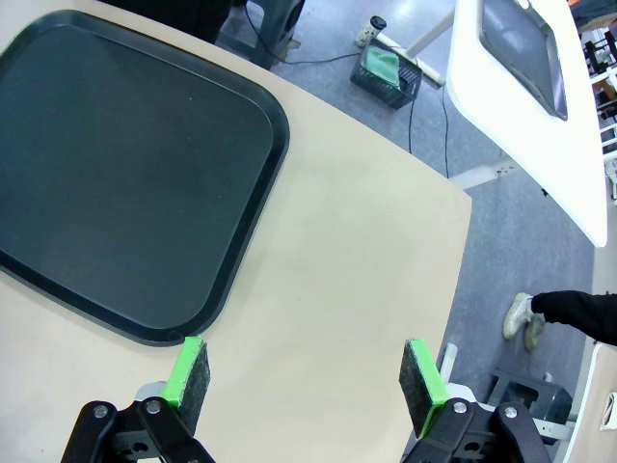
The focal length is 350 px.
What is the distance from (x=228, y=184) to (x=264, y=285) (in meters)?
0.099

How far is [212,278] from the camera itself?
0.976ft

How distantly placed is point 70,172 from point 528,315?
1953 mm

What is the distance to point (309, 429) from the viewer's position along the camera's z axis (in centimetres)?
31.3

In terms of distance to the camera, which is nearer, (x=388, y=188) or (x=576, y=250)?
(x=388, y=188)

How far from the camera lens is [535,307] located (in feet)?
4.906

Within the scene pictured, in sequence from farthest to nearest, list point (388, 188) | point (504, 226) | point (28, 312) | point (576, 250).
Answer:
point (576, 250) → point (504, 226) → point (388, 188) → point (28, 312)

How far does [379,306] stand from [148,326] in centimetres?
23.0

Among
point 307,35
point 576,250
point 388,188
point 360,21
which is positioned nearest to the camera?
point 388,188

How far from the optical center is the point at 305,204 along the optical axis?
344mm

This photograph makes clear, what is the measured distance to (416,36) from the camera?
167.0 cm

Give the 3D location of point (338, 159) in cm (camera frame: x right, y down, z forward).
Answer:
(3.1, -8.6, 36.7)

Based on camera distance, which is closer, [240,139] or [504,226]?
[240,139]

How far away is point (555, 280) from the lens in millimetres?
1894

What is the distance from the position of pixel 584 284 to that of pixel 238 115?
2.923 metres

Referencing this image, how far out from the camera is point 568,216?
2.092m

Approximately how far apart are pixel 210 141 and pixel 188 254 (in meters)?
0.109

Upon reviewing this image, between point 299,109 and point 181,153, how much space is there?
0.135m

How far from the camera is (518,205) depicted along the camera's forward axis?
1803mm

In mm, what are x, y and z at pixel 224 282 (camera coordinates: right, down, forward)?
(-74, 37, 294)

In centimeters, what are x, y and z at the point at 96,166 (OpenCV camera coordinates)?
(-19.4, -6.7, 27.0)

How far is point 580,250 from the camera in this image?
7.023 feet
